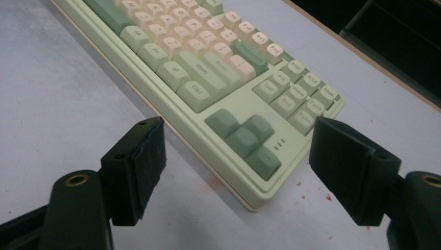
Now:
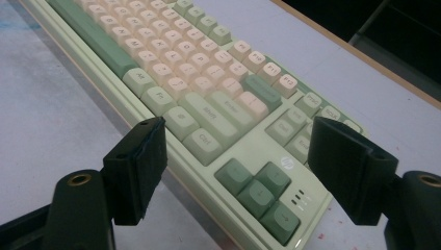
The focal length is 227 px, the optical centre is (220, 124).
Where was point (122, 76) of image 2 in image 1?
[119, 32]
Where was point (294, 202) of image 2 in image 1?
[276, 148]
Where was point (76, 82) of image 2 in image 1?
[73, 39]
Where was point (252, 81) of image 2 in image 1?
[241, 47]
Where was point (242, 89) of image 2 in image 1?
[232, 52]
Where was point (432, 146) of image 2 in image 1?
[402, 122]
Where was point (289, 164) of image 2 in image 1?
[273, 117]
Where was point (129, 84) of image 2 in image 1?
[126, 40]
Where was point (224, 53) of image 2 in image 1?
[216, 21]
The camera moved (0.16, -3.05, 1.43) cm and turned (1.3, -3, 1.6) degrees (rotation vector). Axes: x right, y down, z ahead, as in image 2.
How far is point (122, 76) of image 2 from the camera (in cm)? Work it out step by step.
In image 1: (119, 32)
Lens distortion: small
Corrected for the turn = (119, 32) rotated by (-1.3, 3, -1.6) degrees = (131, 42)
Parallax in y = 42 - 76 = -34 px
Pixels from centre = 42 - 124 = -82 px
Depth = (focal length * move down - pixels from centre * move ahead) / parallax = (227 * (-3.05) - (-82) * 1.43) / (-34) = (-692.35 - (-117.26)) / (-34) = -575.09 / (-34) = 16.9 cm
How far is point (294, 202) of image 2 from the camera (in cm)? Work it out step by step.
In image 1: (276, 148)
Lens distortion: small
Corrected for the turn = (276, 148) rotated by (-1.3, 3, -1.6) degrees = (290, 152)
Parallax in y = 152 - 202 = -50 px
Pixels from centre = 152 - 124 = 28 px
Depth = (focal length * move down - pixels from centre * move ahead) / parallax = (227 * (-3.05) - 28 * 1.43) / (-50) = (-692.35 - 40.04) / (-50) = -732.39 / (-50) = 14.6 cm
